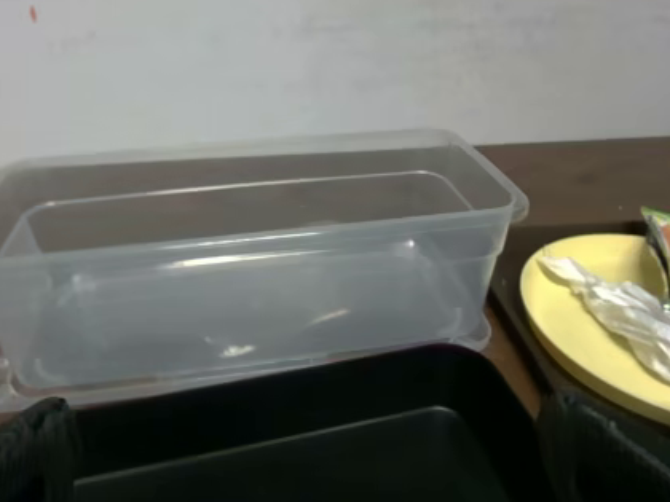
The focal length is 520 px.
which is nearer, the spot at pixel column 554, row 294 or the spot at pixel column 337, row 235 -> The spot at pixel column 337, row 235
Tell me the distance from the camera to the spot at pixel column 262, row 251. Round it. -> 27 cm
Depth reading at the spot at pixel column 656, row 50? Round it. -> 60 cm
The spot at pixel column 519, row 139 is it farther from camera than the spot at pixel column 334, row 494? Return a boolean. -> True
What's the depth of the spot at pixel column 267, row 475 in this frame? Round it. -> 26 cm
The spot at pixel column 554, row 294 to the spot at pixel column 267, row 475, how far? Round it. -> 24 cm
